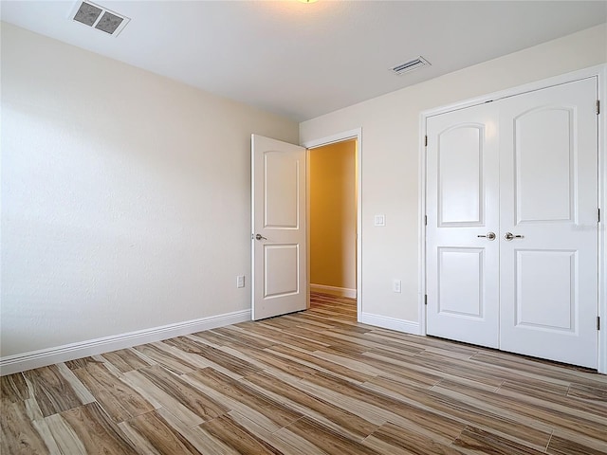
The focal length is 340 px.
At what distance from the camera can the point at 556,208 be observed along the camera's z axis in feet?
8.11

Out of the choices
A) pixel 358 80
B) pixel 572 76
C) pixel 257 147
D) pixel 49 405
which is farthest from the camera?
pixel 257 147

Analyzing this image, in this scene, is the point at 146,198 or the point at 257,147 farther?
the point at 257,147

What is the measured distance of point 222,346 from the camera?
9.31 feet

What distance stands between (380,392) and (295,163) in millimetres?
2851

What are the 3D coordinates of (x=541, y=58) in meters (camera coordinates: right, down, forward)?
(1.81, -1.29, 2.55)

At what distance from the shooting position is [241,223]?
370cm

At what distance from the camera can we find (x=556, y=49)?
248 cm

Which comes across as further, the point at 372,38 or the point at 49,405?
the point at 372,38

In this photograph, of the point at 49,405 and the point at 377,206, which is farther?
the point at 377,206

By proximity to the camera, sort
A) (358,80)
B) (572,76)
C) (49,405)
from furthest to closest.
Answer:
(358,80)
(572,76)
(49,405)

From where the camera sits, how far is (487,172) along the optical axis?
2809mm

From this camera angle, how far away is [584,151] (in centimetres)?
237

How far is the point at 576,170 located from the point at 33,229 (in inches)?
153

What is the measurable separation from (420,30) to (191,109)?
7.03 ft

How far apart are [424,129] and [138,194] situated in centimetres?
267

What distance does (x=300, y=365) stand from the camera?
241 cm

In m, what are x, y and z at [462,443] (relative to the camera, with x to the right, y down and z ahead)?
(0.71, 0.96, 1.49)

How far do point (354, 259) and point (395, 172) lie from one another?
212 cm

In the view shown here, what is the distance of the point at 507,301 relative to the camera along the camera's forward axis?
8.79 feet

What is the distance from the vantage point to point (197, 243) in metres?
3.31

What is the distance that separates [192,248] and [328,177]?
2.98 metres

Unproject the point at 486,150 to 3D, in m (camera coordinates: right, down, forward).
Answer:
(1.54, -0.65, 2.82)
